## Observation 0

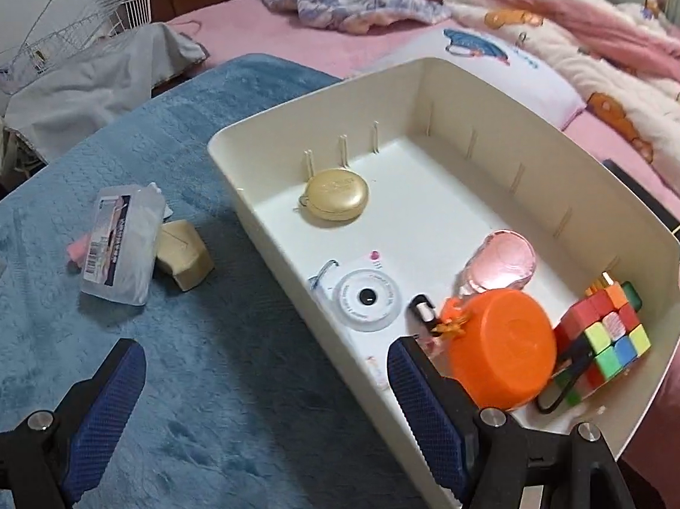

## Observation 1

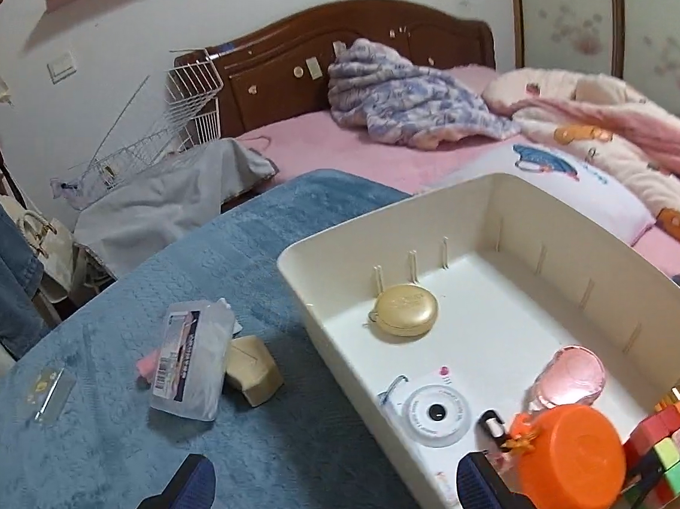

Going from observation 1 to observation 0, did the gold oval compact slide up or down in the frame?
up

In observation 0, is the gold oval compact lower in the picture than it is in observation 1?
no

